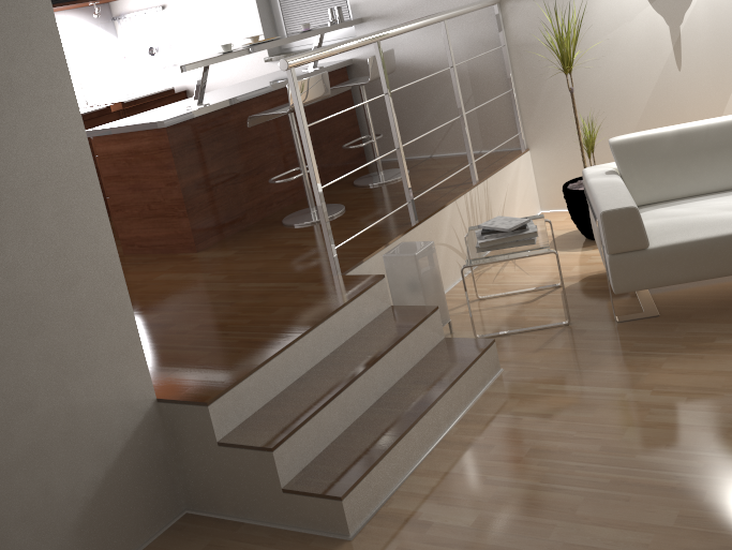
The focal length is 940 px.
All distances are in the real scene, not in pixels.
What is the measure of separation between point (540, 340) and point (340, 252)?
1.12 metres

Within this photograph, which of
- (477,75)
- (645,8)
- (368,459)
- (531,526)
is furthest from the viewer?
(477,75)

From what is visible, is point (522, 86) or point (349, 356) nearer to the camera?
point (349, 356)

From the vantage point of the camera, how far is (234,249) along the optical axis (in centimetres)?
539

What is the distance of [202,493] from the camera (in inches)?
142

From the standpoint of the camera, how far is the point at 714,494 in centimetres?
301

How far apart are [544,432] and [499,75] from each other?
3.18 metres

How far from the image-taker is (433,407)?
12.2ft

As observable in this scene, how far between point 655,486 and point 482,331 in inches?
63.4

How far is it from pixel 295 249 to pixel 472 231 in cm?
96

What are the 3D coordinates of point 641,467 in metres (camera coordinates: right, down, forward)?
(0.92, 0.64, 3.25)

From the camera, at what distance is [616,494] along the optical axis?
3.14m

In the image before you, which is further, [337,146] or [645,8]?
[337,146]

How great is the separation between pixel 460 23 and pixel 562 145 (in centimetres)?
107

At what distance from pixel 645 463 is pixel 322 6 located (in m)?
4.64

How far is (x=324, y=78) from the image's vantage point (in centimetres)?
546

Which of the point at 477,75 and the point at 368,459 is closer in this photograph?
the point at 368,459

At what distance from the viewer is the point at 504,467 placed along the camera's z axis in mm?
3450

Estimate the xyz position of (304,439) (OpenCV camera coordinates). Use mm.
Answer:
(-213, 569, 3472)

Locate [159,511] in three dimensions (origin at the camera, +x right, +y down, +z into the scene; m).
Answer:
(-0.74, 0.83, 3.59)

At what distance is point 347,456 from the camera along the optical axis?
137 inches

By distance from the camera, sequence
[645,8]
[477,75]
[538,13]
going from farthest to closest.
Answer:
[477,75] > [538,13] > [645,8]

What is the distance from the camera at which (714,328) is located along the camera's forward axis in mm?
4095
